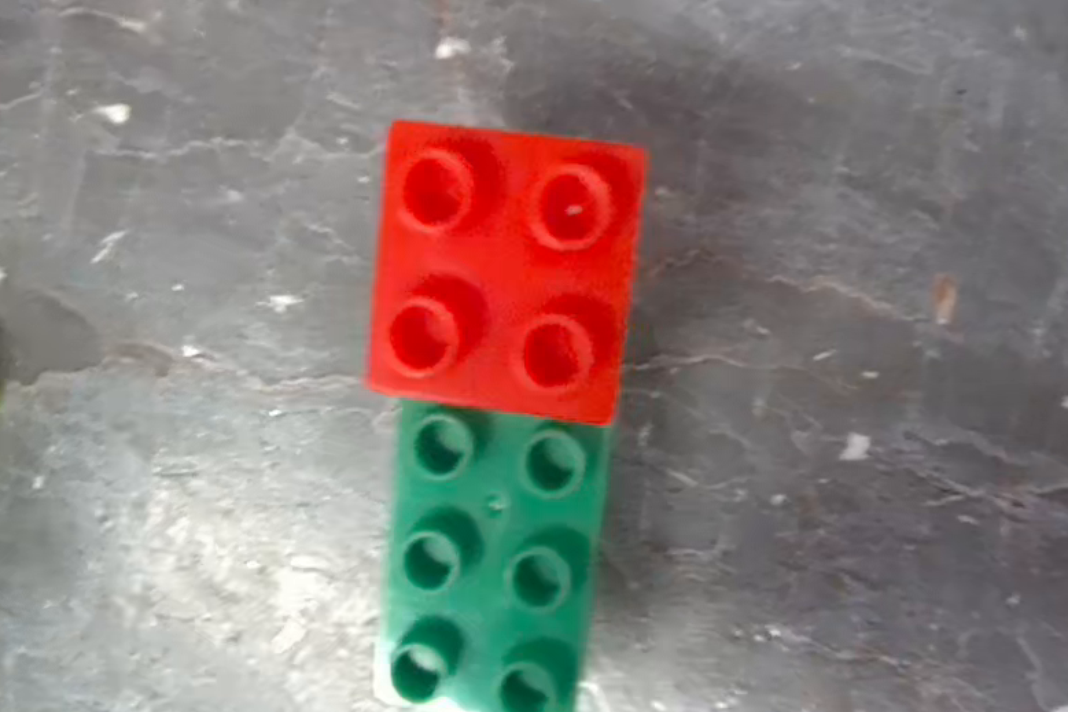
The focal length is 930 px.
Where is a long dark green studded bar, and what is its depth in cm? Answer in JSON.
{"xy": [504, 482], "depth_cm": 13.4}
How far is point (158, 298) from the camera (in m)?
0.159
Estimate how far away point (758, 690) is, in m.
0.155
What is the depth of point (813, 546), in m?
0.151
